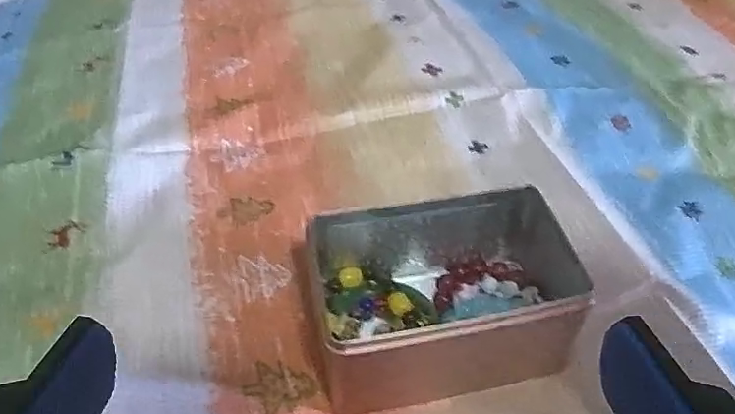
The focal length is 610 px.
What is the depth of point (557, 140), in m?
0.486
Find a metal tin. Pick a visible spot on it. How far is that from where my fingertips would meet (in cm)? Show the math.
Where the fingertips would meet: at (355, 314), depth: about 13.1 cm
Metal tin: at (430, 362), depth: about 28.7 cm
Ahead = object depth - fingertip depth = 28.7 - 13.1 = 15.6 cm
Right of the fingertips: about 3.7 cm
Down from the fingertips: about 6.7 cm
Distance = sqrt(ahead^2 + right^2 + down^2) = sqrt(15.6^2 + 3.7^2 + 6.7^2) = 17.4 cm
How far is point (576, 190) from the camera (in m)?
0.430
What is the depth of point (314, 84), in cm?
55.1
